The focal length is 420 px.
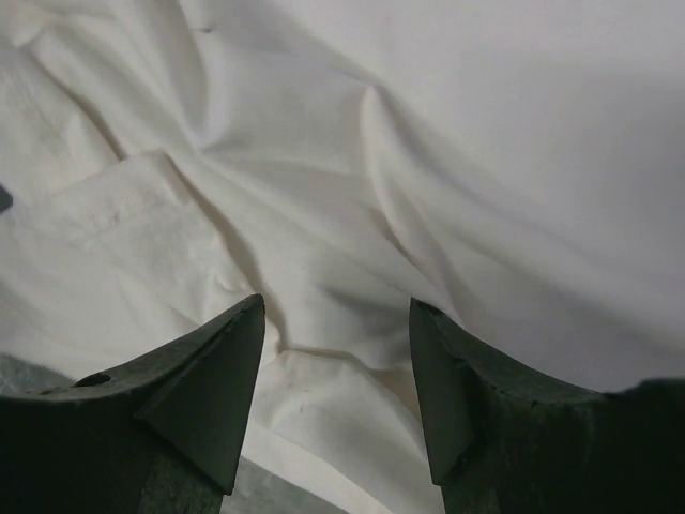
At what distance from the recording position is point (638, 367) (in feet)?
0.405

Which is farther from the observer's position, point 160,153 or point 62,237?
point 62,237

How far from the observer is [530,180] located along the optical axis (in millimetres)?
121

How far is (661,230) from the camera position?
109 millimetres

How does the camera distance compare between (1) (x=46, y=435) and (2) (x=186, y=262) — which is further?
(2) (x=186, y=262)

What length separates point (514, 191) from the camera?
124 mm

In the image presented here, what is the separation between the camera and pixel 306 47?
0.483ft

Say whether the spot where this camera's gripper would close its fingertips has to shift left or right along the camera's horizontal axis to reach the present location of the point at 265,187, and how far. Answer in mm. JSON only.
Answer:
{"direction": "left", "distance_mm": 28}

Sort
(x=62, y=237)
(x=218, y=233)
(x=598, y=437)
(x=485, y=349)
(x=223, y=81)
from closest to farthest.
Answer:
(x=598, y=437), (x=485, y=349), (x=223, y=81), (x=218, y=233), (x=62, y=237)

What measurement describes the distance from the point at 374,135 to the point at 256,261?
0.245ft

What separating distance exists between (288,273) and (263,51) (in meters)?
0.084

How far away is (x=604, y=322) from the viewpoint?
0.123m

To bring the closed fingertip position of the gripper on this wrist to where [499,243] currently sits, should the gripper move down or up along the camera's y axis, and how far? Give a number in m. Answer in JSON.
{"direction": "up", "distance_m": 0.022}

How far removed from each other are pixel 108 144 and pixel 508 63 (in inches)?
7.49

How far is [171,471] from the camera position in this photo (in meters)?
0.075

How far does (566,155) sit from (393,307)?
0.076 m

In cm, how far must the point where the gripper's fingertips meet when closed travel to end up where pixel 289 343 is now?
4.1

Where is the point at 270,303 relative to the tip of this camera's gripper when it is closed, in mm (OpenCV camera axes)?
(-29, 2, 30)

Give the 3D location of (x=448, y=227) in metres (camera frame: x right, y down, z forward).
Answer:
(0.032, -0.009, 0.136)

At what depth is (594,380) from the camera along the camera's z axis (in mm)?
131

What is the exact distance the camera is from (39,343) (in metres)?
0.295

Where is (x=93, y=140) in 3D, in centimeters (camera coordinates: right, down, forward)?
(-13.0, -5.8, 21.0)

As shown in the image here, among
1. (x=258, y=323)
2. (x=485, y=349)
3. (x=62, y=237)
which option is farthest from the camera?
(x=62, y=237)

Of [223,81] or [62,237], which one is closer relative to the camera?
[223,81]

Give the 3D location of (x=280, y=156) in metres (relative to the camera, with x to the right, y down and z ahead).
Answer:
(-0.027, -0.037, 0.161)

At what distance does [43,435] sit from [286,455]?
0.175 m

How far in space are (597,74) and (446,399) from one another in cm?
9.1
